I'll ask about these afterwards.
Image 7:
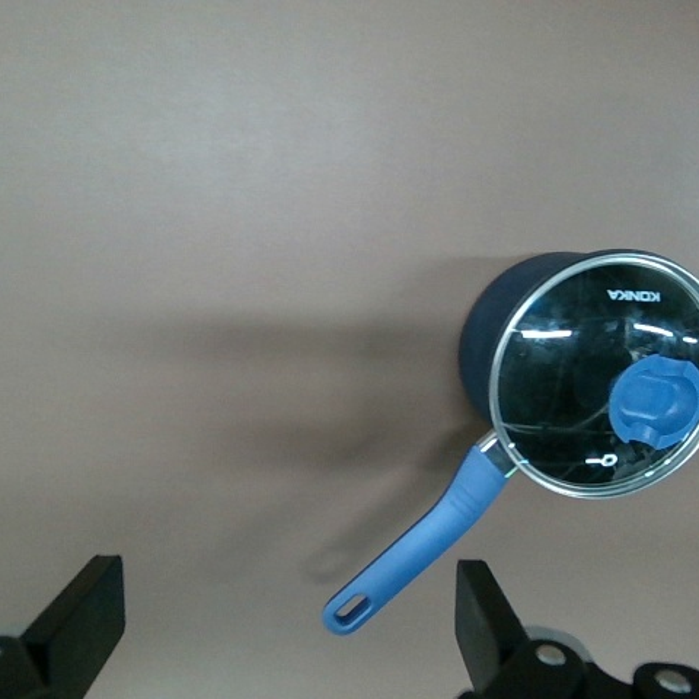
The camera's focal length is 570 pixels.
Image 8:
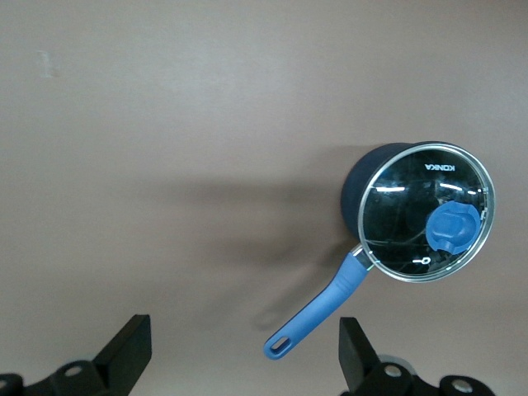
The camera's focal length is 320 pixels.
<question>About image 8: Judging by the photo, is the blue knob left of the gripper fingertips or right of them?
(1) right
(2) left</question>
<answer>1</answer>
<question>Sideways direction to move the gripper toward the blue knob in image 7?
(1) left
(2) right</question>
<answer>2</answer>
